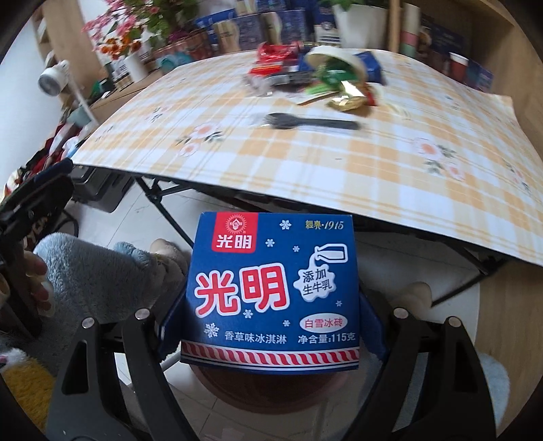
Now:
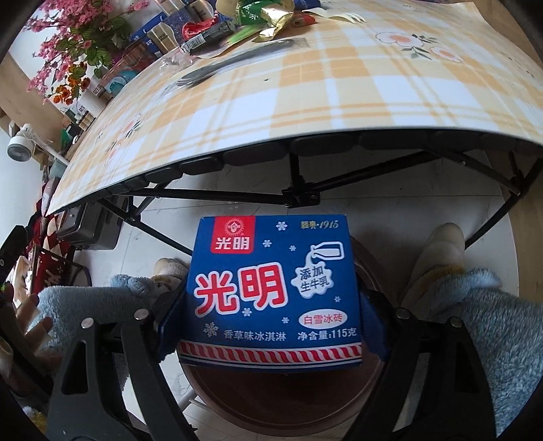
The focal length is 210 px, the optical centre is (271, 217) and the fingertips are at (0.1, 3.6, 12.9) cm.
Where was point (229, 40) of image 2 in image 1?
[305, 90]
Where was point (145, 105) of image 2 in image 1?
[222, 116]
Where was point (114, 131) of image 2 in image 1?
[182, 123]
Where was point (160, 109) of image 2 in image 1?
[244, 133]
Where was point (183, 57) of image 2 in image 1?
[264, 86]
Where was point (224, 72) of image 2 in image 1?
[305, 130]
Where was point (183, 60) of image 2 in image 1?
[263, 89]
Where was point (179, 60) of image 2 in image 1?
[259, 87]
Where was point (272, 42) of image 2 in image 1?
[342, 116]
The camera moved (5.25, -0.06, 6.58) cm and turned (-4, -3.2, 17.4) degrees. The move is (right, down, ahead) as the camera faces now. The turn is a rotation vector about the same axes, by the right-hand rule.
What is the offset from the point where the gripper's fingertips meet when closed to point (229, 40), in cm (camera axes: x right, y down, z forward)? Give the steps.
In image 1: (305, 90)
Lens distortion: too large to triangulate
Depth ≈ 17.6 cm
Right of the camera ≈ -5.0 cm
Down from the camera ≈ -20.7 cm
From the fingertips = (right, down, depth) - fingertips = (-5.0, -20.7, 17.6) - (0.1, 3.6, 12.9) = (-5.1, -24.3, 4.7) cm
Between the fingers? no
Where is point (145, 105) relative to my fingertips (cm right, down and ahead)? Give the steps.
In image 1: (222, 116)
Lens distortion: too large to triangulate
Depth ≈ 18.4 cm
Right of the camera ≈ -14.5 cm
Down from the camera ≈ -13.0 cm
From the fingertips = (right, down, depth) - fingertips = (-14.5, -13.0, 18.4) - (0.1, 3.6, 12.9) = (-14.6, -16.6, 5.5) cm
Between the fingers? no
